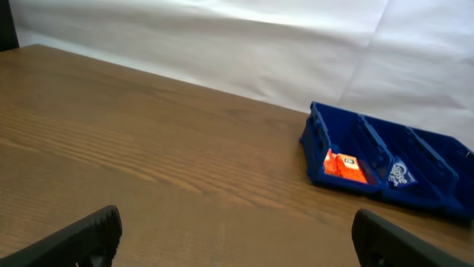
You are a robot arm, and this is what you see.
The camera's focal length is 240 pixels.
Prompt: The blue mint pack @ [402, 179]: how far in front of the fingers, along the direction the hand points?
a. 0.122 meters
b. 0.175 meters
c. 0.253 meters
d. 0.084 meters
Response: c

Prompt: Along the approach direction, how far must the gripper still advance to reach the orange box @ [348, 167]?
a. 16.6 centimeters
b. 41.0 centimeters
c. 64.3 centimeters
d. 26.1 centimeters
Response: d

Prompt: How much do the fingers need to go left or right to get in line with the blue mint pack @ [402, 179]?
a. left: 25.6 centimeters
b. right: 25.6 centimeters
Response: b

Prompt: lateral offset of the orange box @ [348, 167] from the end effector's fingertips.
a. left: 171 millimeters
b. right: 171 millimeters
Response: b

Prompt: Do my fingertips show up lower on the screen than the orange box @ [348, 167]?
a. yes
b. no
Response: a

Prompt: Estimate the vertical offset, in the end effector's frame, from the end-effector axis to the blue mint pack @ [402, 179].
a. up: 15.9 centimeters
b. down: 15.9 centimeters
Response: b

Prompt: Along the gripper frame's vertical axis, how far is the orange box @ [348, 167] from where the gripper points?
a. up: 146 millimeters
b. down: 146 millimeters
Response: b

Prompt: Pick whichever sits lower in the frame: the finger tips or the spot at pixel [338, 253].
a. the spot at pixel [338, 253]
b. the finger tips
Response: a

